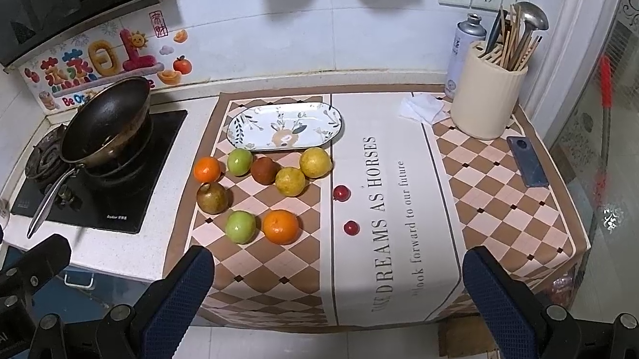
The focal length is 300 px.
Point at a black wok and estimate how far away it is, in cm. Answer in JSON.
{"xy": [111, 118], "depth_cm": 67.4}
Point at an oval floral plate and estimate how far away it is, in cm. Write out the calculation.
Pixel: (297, 124)
Edge pixels: (228, 129), (342, 123)
Span in pixels = sqrt((342 - 228)**2 + (129 - 123)**2) = 114 px
True span ~ 27.8 cm
Distance = focal length * true span / span in pixels = 300 * 27.8 / 114 = 73.2 cm
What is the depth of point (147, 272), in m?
0.476
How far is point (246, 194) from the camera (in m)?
0.597
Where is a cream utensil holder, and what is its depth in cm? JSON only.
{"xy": [486, 91], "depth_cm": 58.5}
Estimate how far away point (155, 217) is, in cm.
56.0
